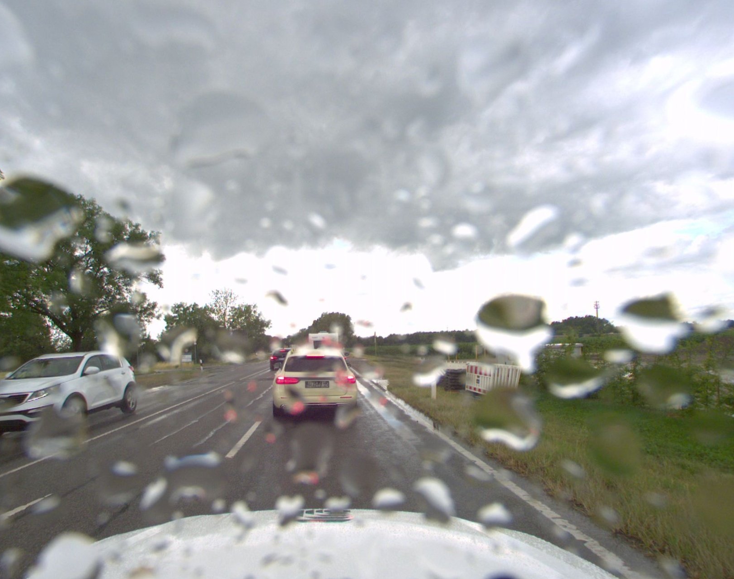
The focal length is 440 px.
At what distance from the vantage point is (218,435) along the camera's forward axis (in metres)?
7.12

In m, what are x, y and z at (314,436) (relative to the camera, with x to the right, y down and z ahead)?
(-1.06, 2.81, 8.18)

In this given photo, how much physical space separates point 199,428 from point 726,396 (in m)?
9.62

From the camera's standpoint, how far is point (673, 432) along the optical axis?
28.6 ft

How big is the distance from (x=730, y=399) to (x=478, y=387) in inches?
269

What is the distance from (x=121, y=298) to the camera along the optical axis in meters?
34.6

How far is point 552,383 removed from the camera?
1476cm

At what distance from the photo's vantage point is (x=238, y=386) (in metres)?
16.8

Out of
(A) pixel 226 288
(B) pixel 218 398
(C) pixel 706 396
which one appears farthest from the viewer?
(A) pixel 226 288

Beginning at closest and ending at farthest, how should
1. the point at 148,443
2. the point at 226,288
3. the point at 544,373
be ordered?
the point at 148,443 < the point at 544,373 < the point at 226,288

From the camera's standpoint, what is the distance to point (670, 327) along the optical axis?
1033 cm

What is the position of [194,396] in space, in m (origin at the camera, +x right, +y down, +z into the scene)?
(-5.87, 3.53, 13.87)

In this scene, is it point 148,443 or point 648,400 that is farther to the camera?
point 648,400

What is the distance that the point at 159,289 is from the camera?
30536mm

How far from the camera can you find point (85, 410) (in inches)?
320

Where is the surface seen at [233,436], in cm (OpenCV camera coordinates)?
(-229, 247, 702)

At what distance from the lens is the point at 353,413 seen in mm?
8590

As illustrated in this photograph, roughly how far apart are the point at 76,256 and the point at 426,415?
92.0 feet

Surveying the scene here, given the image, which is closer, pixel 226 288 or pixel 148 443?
pixel 148 443

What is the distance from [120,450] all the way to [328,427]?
3.62 metres

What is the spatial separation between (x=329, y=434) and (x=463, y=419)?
2.52 meters

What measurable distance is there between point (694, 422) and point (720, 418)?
15.6 inches

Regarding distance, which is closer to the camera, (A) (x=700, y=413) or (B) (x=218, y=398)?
(A) (x=700, y=413)
